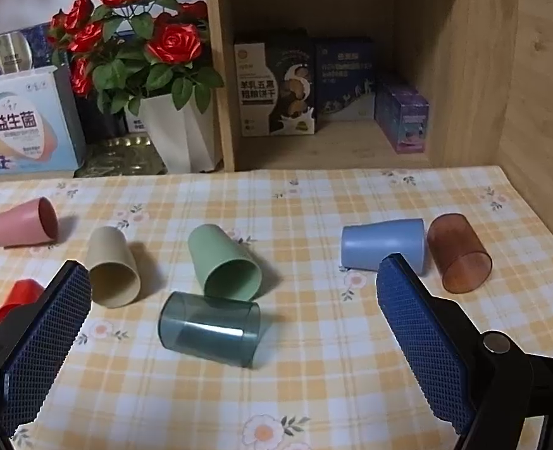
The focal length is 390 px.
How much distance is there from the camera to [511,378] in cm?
6.8

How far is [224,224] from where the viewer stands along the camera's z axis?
59.7 cm

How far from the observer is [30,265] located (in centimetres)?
51.0

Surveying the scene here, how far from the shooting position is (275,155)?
82.3 cm

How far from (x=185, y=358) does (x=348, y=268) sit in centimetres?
23.9

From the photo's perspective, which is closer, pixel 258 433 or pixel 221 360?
pixel 258 433

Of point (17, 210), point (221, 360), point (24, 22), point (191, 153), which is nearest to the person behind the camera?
point (221, 360)

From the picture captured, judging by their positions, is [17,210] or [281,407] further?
[17,210]

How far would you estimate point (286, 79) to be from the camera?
32.03 inches

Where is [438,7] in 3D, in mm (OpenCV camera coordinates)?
(322, -391, 612)

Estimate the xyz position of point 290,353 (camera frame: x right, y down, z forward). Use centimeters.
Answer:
(1.7, 14.1, 41.2)

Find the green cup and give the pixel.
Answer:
(224,263)

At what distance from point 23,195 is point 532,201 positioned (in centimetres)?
97.0

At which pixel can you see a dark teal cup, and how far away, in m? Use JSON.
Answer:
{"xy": [210, 329], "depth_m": 0.369}

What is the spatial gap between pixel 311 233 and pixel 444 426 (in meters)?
0.34

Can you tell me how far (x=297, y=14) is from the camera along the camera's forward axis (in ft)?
2.78

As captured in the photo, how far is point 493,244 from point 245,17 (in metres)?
0.74

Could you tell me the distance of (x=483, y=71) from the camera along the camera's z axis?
0.60 meters

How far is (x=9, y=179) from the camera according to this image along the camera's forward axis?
77.5 centimetres
